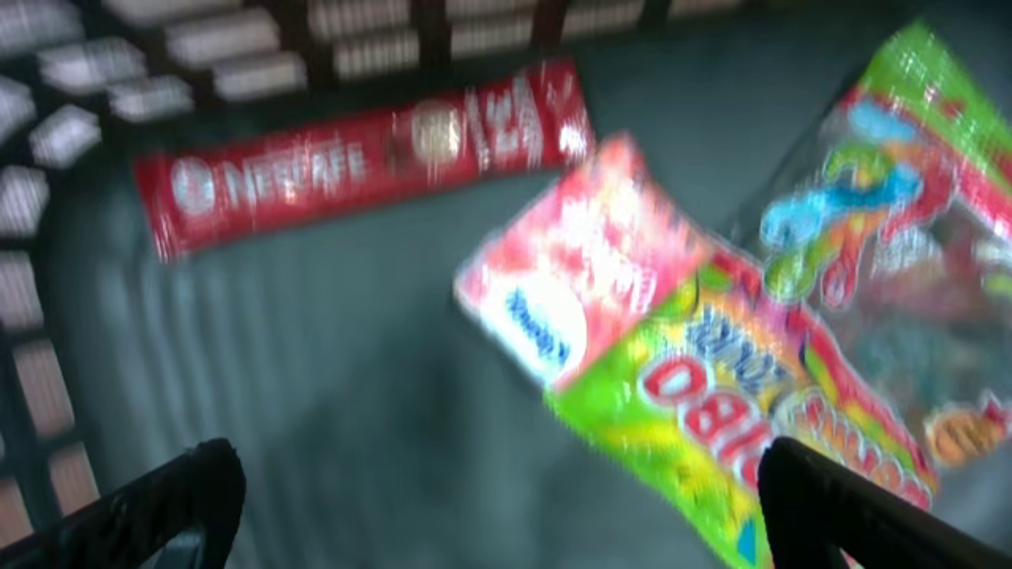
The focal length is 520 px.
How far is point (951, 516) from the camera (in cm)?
20.4
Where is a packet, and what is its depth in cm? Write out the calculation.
Position in the image: (345, 165)
Opposite edges: (145, 210), (584, 106)
Span in the image = √((584 − 145)² + (210 − 106)²) = 451 px
Physical span ≈ 15.5 cm
Depth = focal length × physical span / span in the image = 520 × 15.5 / 451 = 17.9 cm
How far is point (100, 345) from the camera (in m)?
0.178
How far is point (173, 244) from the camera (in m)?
0.176
